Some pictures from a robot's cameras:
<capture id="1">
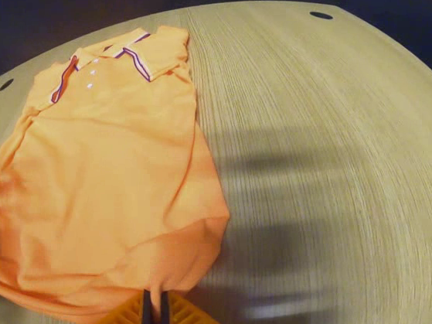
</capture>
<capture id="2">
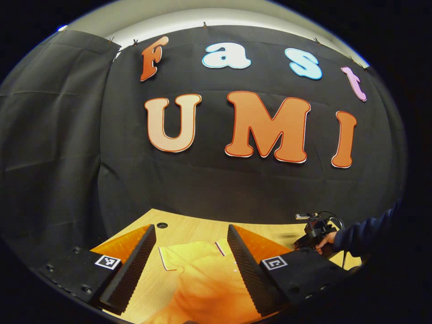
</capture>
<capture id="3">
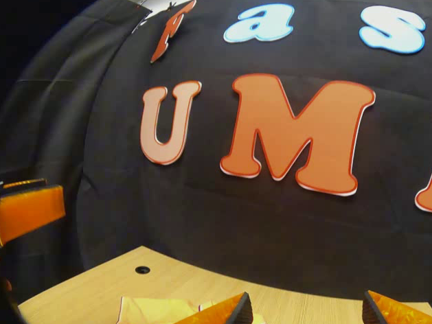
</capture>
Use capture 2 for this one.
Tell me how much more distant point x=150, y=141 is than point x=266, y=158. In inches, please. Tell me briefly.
3.7 inches more distance.
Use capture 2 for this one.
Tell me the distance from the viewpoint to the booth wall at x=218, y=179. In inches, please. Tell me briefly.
Depth: 27.1 inches.
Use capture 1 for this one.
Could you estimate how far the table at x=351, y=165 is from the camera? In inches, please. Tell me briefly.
Around 7.7 inches.
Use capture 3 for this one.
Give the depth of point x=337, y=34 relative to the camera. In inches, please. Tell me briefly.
Around 18.0 inches.
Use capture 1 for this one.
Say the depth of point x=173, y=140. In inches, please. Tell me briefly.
Depth: 8.9 inches.
